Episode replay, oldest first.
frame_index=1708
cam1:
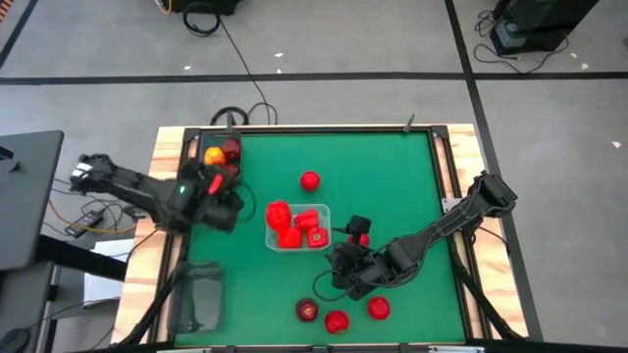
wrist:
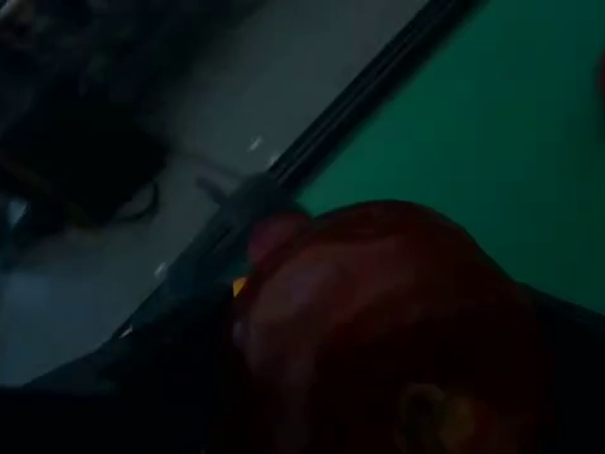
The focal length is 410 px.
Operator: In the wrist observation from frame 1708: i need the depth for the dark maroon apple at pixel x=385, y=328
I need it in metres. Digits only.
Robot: 0.07
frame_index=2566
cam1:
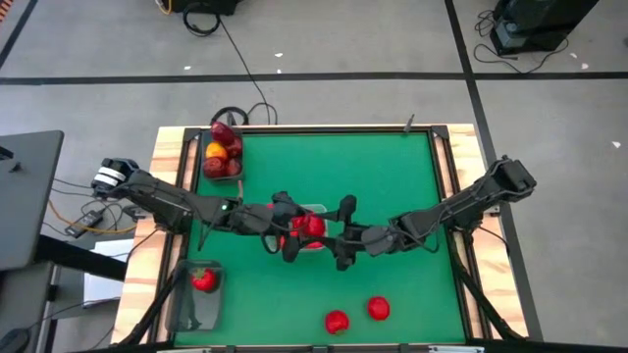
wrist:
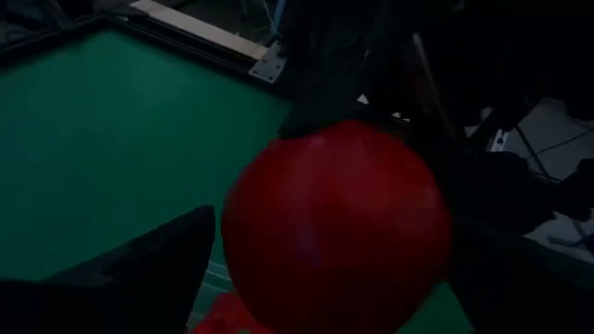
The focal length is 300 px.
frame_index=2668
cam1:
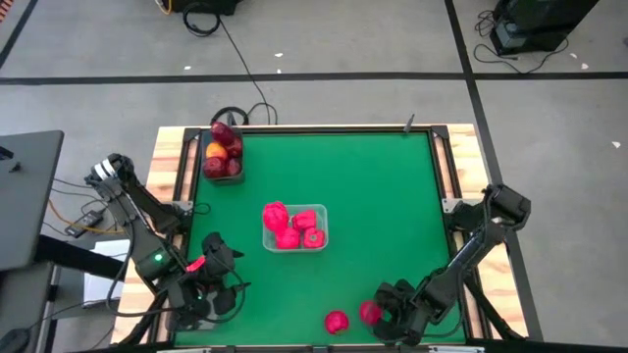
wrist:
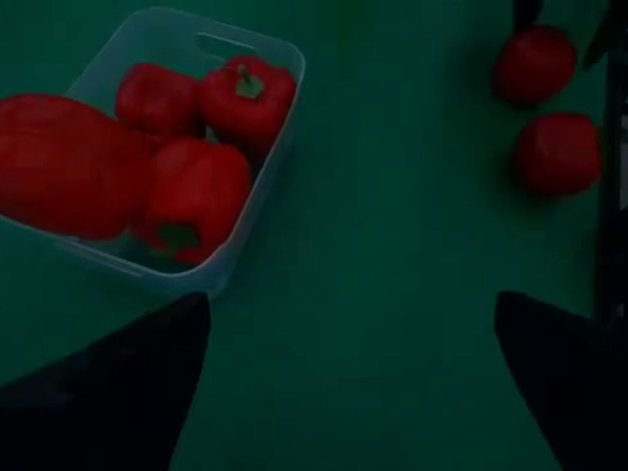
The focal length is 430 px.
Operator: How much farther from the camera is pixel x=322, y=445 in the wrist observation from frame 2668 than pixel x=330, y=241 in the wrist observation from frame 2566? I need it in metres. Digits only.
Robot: 0.20
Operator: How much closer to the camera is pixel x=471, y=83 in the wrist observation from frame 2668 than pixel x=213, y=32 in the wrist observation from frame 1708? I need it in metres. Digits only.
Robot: 2.21
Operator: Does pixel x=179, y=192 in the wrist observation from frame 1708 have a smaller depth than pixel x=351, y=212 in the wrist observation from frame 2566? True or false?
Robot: False
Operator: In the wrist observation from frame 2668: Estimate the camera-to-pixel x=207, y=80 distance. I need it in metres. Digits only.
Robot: 0.31
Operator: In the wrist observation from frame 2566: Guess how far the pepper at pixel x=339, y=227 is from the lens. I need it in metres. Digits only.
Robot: 0.08
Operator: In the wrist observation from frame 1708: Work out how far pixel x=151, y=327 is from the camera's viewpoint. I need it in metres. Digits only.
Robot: 0.08
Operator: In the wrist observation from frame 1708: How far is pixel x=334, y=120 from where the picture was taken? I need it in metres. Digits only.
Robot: 0.44
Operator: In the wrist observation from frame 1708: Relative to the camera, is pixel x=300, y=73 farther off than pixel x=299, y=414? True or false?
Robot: True
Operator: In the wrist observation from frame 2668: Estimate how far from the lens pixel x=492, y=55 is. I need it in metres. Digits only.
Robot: 0.45
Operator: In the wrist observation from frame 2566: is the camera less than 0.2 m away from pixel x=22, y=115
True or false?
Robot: False
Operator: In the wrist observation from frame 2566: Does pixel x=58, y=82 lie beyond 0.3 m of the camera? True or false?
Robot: True
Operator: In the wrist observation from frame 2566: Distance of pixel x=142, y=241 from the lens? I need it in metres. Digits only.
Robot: 0.08
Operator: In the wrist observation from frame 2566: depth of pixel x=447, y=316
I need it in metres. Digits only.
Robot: 0.34
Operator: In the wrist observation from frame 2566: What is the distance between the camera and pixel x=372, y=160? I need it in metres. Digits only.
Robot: 0.09
